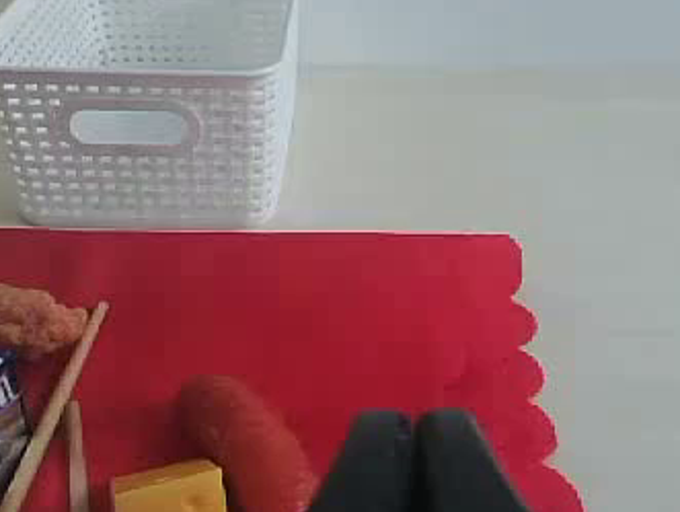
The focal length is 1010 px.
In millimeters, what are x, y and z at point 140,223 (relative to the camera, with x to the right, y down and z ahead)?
(-100, -17, 519)

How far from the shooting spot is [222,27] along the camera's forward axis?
0.664 metres

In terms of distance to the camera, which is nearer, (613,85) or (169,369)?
(169,369)

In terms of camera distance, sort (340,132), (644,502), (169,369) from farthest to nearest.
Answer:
(340,132), (169,369), (644,502)

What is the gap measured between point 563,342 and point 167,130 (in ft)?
0.685

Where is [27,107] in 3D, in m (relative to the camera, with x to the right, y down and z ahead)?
(-0.144, -0.069, 0.479)

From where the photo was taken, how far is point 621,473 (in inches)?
14.78

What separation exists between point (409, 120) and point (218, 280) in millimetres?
207

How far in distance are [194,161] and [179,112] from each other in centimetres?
2.9

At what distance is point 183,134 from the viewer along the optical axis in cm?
48.5

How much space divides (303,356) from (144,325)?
0.232 feet

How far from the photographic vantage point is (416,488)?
0.099 meters

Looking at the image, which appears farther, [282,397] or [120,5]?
[120,5]

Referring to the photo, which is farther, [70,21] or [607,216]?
[70,21]

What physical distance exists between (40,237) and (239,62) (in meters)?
0.241

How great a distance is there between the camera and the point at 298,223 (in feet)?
1.707

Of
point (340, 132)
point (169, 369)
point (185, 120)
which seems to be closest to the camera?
point (169, 369)

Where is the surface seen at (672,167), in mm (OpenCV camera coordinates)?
(191, -51, 570)

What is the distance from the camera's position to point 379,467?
0.330 feet

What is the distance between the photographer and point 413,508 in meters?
0.099

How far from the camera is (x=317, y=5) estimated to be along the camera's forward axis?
666mm

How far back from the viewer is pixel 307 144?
59.2cm

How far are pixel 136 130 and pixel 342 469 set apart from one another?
0.404 metres
